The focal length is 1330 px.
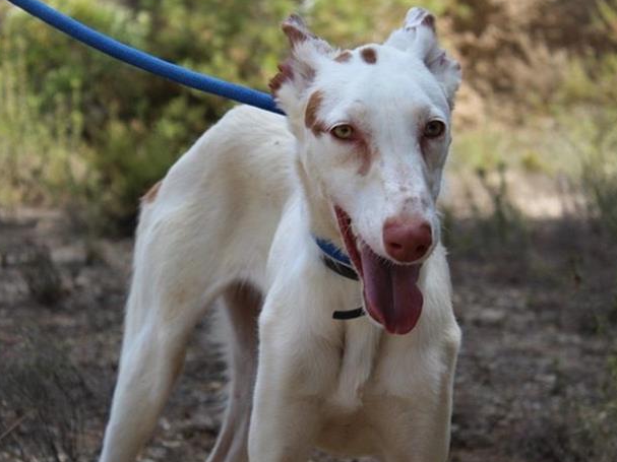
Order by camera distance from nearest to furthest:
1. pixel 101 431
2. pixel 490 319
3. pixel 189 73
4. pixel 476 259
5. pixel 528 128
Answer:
pixel 189 73, pixel 101 431, pixel 490 319, pixel 476 259, pixel 528 128

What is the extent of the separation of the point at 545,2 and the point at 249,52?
3.06 metres

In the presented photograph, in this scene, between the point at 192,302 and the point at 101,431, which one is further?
the point at 101,431

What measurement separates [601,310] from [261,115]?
10.6 ft

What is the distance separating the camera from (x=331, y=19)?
1147cm

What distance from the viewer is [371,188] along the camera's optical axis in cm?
249

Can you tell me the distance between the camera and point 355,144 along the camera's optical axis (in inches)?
101

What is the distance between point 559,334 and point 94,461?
2816 millimetres

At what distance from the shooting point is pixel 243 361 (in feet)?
12.8

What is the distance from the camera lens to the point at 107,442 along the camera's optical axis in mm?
3664

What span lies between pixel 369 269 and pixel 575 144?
7304 millimetres

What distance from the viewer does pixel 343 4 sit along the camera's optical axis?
11.5m

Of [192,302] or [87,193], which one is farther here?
[87,193]

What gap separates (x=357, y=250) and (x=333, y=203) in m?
0.11

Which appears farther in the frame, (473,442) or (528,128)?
(528,128)

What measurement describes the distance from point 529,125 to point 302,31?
9.23m

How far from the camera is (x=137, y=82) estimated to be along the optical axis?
10615 mm

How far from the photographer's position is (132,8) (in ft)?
38.4

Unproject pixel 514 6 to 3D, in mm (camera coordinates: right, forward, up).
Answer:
(1927, 12411, 2098)

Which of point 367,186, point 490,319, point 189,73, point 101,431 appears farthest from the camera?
point 490,319

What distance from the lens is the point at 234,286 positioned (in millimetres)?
3775

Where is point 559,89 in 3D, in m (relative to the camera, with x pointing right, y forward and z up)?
(2.20, 11.67, 1.24)

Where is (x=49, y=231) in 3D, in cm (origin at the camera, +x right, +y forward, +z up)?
(-170, 868, 0)
